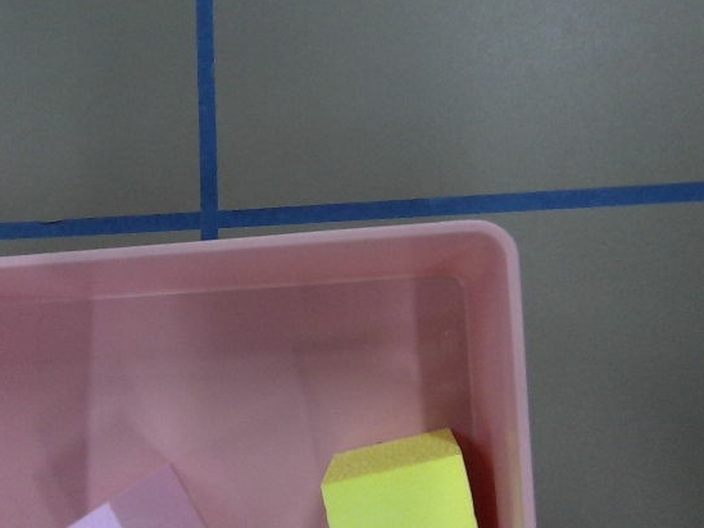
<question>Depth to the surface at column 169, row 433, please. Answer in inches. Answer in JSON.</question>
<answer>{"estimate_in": 12.4}</answer>
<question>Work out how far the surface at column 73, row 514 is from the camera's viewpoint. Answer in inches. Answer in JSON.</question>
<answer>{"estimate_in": 12.5}</answer>
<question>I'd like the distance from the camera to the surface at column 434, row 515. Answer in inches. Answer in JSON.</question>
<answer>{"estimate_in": 9.5}</answer>
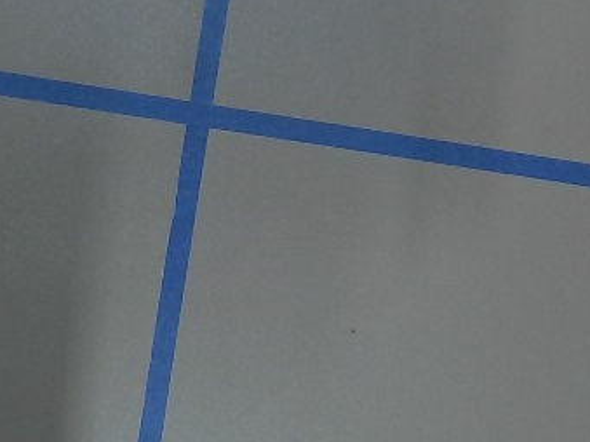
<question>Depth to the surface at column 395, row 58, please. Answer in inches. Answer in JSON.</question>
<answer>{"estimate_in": 14.3}</answer>
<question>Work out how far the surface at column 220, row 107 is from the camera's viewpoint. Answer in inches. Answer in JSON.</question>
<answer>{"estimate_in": 13.9}</answer>
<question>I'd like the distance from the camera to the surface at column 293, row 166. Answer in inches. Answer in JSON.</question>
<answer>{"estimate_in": 14.0}</answer>
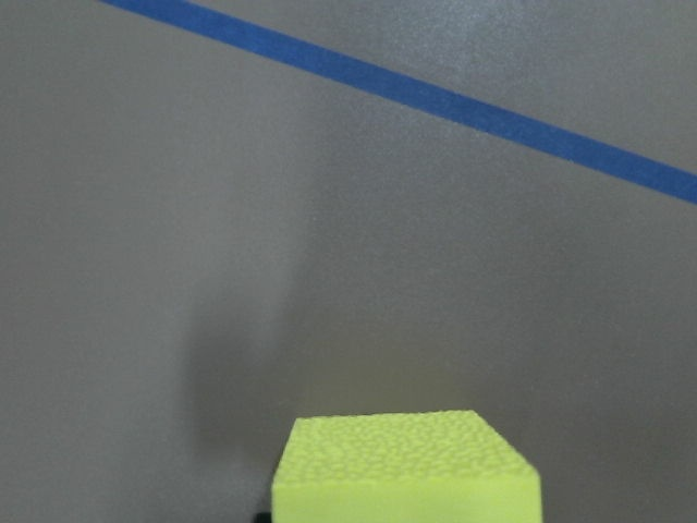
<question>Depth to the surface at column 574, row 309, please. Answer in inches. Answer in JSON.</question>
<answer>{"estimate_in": 6.8}</answer>
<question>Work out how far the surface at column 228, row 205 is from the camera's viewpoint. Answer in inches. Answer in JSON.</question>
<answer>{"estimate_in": 6.8}</answer>
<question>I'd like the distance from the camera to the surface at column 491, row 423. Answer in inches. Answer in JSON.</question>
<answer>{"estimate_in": 6.8}</answer>
